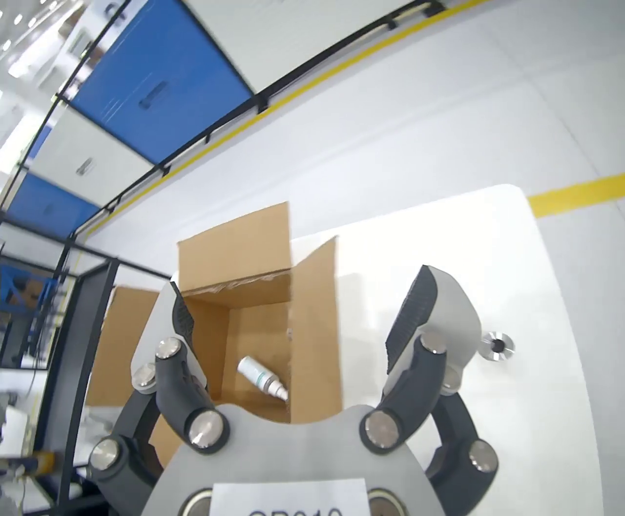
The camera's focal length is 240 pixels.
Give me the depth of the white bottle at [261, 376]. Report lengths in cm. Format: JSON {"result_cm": 47.3}
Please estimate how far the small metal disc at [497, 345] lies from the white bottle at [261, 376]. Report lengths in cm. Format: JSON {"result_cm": 40.2}
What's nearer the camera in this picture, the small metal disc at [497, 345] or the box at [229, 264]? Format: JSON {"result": "small metal disc"}
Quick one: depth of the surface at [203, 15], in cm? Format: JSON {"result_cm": 151.5}
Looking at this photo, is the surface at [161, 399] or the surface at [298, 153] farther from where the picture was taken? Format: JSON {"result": "surface at [298, 153]"}
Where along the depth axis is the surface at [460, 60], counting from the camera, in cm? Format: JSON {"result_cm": 129.6}
